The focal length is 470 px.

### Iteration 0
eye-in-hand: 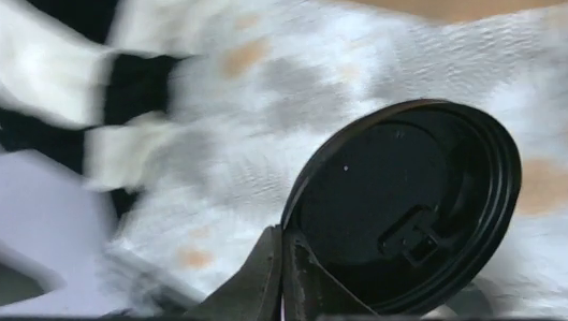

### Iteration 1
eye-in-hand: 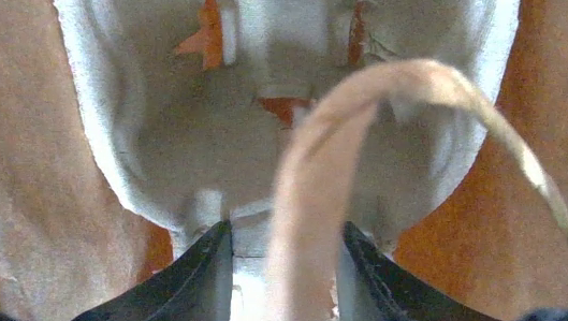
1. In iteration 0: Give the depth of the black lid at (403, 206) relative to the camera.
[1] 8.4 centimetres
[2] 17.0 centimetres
[2]
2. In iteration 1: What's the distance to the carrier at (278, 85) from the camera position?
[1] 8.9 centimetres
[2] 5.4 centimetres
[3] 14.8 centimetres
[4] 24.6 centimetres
[3]
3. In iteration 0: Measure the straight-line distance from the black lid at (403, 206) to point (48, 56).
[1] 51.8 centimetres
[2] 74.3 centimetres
[1]
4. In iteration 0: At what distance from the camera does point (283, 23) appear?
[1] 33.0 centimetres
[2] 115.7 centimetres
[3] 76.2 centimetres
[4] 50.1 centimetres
[4]
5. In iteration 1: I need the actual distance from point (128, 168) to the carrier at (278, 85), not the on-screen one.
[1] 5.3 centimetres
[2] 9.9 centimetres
[1]
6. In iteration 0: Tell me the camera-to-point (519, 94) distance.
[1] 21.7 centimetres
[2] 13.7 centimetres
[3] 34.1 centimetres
[3]
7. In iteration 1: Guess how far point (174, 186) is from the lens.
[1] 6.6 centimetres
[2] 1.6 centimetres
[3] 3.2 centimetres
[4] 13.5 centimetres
[4]
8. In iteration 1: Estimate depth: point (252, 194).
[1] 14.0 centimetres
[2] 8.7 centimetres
[1]
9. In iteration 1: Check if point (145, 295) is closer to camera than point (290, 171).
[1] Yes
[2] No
[1]
